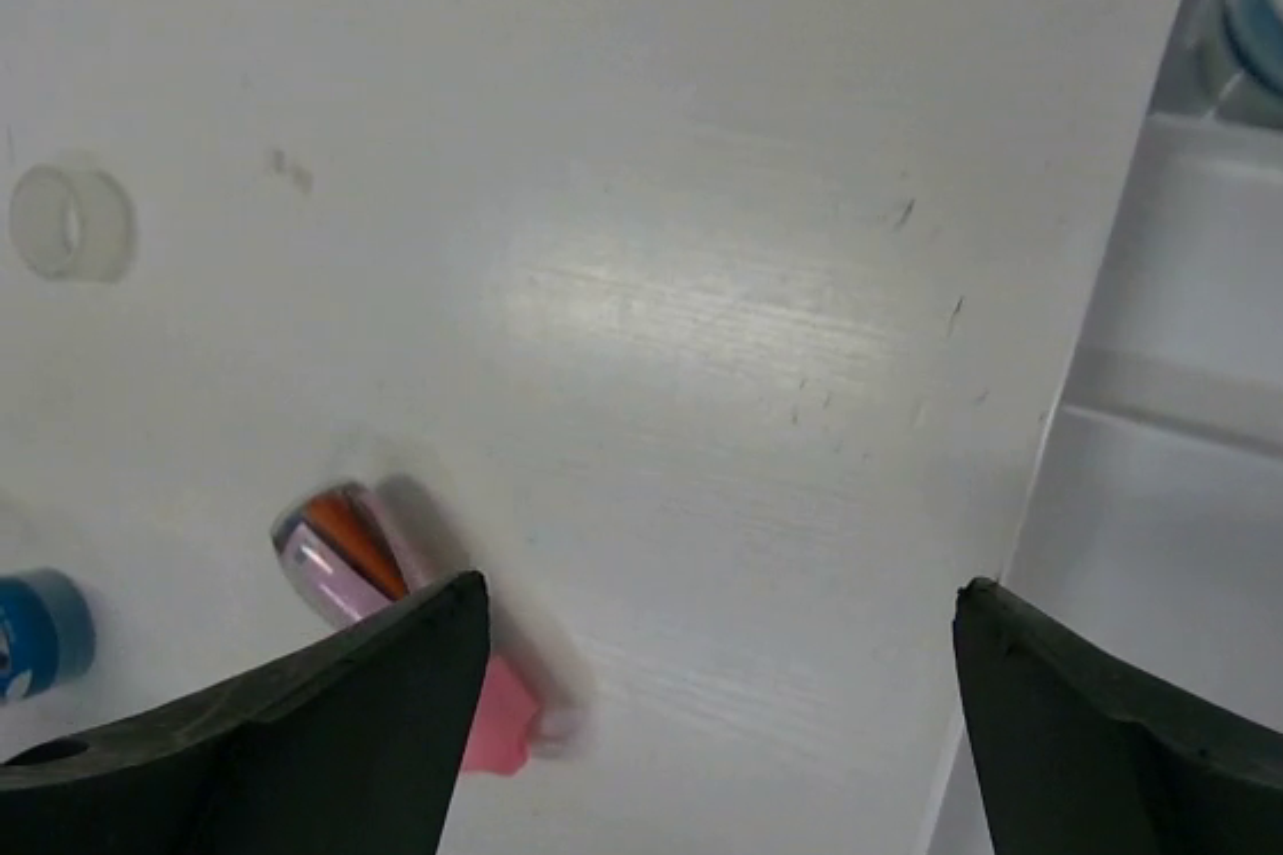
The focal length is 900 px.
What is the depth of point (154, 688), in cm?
44.7
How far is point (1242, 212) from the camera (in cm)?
25.8
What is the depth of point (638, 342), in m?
0.331
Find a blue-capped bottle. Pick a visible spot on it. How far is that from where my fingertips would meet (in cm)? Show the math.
Where the fingertips would meet: pixel (717, 595), depth ≈ 14.9 cm
Blue-capped bottle: pixel (49, 636), depth ≈ 44.0 cm
Ahead = object depth - fingertip depth = 44.0 - 14.9 = 29.1 cm
Right of the fingertips ≈ -34.3 cm
Down from the fingertips ≈ 5.9 cm
Straight-line distance = √(ahead² + right² + down²) = √(29.1² + (-34.3)² + 5.9²) = 45.4 cm
